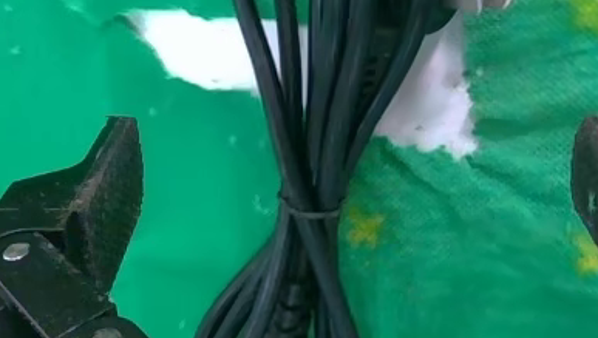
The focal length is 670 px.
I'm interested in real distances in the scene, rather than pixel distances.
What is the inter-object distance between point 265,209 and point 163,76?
5.8cm

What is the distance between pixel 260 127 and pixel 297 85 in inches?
1.66

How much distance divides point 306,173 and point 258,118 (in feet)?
0.142

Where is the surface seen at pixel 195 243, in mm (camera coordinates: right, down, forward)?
(-37, 26, 245)

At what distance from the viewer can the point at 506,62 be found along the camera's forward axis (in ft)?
0.644

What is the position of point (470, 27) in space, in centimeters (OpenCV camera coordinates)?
(5.1, -4.2, 19.6)

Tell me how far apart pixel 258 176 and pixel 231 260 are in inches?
1.31

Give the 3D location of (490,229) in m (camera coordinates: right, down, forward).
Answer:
(0.060, 0.019, 0.212)

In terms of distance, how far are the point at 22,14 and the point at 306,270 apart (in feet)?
0.453

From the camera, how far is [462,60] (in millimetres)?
200

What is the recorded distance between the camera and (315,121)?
0.603 ft

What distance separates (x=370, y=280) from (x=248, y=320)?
0.139ft

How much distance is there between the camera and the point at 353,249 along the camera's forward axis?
22.8 centimetres

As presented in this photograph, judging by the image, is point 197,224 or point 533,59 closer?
point 533,59

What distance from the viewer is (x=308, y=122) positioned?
0.186 metres

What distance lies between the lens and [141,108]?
0.778 feet

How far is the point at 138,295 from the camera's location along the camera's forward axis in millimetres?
260

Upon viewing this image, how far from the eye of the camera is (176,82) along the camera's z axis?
230 mm

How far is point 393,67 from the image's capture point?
0.572 ft
